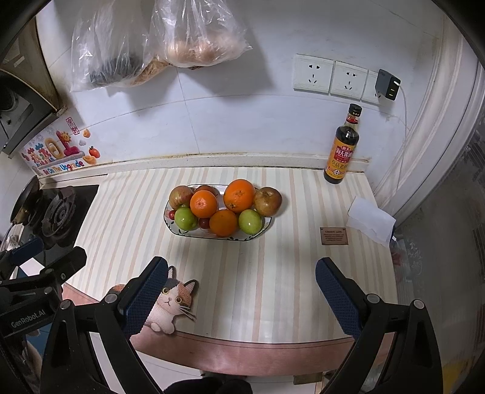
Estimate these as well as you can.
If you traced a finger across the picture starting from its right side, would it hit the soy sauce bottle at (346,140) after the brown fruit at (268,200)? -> no
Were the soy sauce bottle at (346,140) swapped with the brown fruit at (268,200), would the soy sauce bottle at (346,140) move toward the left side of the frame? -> yes
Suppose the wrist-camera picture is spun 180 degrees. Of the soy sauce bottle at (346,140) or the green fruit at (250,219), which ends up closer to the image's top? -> the green fruit
